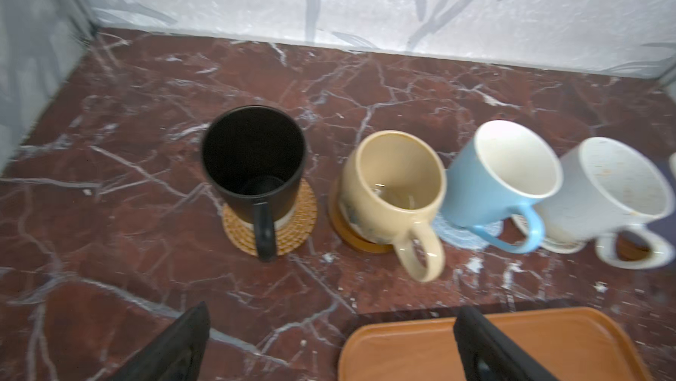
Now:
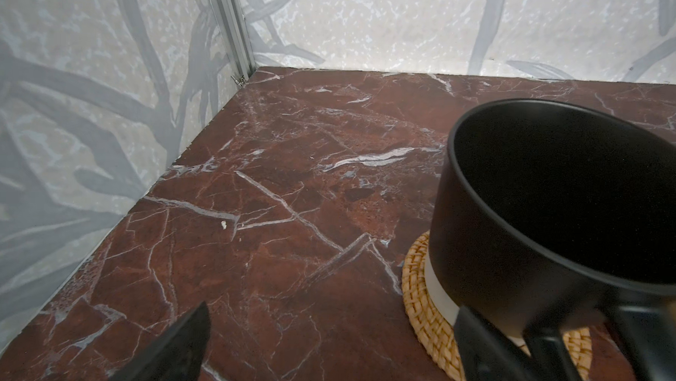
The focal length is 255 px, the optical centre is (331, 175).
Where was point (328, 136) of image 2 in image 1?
[177, 107]
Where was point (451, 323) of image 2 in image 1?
[245, 225]
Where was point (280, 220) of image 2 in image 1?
[136, 182]
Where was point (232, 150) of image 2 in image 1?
[83, 126]
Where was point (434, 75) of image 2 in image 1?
[274, 45]
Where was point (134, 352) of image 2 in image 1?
[29, 286]
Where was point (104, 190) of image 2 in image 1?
out of view
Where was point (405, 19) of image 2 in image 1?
out of view
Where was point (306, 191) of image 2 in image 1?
[158, 157]
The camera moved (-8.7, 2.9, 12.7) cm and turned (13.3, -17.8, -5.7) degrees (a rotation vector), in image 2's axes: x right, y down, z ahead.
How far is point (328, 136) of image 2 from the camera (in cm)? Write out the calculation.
In image 1: (177, 107)
Lens distortion: small
With the camera's turn undone = (177, 107) rotated by (-13.3, 17.8, 5.7) degrees = (277, 163)
Shift in x = 277 - 328 = -51 px
Pixels from centre = 277 - 331 = -54 px
Depth = (focal length * move right - pixels from centre * move ahead) / shift = (255 * (-8.7) - (-54) * 12.7) / (-51) = (-2218.5 - (-685.8)) / (-51) = -1532.7 / (-51) = 30.1 cm
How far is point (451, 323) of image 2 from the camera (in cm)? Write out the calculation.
In image 1: (245, 225)
Lens distortion: small, but non-square pixels can throw off triangulation
Estimated depth: about 15.2 cm
